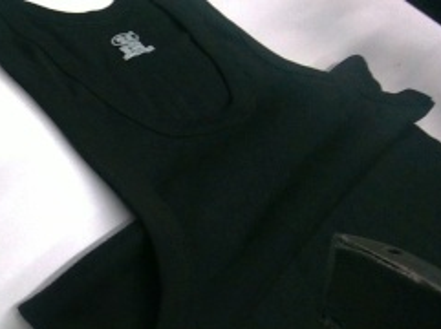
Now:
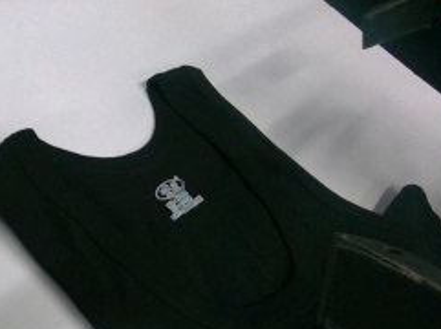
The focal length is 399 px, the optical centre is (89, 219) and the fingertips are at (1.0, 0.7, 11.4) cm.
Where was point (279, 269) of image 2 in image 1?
[218, 101]
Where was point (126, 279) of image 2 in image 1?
[81, 90]
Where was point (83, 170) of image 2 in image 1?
[49, 18]
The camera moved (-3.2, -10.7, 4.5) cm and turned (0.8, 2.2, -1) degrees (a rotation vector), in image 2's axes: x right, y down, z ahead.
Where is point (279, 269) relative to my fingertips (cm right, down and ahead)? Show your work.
Match in image 1: (218, 101)
Lens distortion: small
Without the rotation = (218, 101) rotated by (-0.8, -2.2, 1) degrees = (203, 110)
Parallax in y = 110 − 269 = -159 px
Pixels from centre = 110 − 219 = -109 px
Depth = (focal length × move down − pixels from centre × move ahead) ÷ parallax = (399 × (-10.7) − (-109) × 4.5) ÷ (-159) = (-4269.3 − (-490.5)) ÷ (-159) = -3778.8 ÷ (-159) = 23.8 cm
Right of the camera = (x − centre x) × depth ÷ focal length = (279 − 89) × 23.8 ÷ 399 = 11.3 cm
Down from the camera = (y − centre y) × depth ÷ focal length = (269 − 219) × 23.8 ÷ 399 = 3.0 cm
Offset = (right, down, depth) − fingertips = (11.3, 3.0, 23.8) − (1.0, 0.7, 11.4) = (10.3, 2.3, 12.4) cm
If I closed now, would that point be between the fingertips? no
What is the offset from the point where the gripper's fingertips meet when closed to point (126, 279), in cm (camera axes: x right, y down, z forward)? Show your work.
Match in image 1: (81, 90)
Lens distortion: small
Without the rotation = (81, 90) rotated by (-0.8, -2.2, 1) degrees = (68, 96)
Parallax in y = 96 − 279 = -183 px
Pixels from centre = 96 − 219 = -123 px
Depth = (focal length × move down − pixels from centre × move ahead) ÷ parallax = (399 × (-10.7) − (-123) × 4.5) ÷ (-183) = (-4269.3 − (-553.5)) ÷ (-183) = -3715.8 ÷ (-183) = 20.3 cm
Right of the camera = (x − centre x) × depth ÷ focal length = (126 − 89) × 20.3 ÷ 399 = 1.9 cm
Down from the camera = (y − centre y) × depth ÷ focal length = (279 − 219) × 20.3 ÷ 399 = 3.1 cm
Offset = (right, down, depth) − fingertips = (1.9, 3.1, 20.3) − (1.0, 0.7, 11.4) = (0.9, 2.4, 8.9) cm
If I closed now, would that point be between the fingertips? no
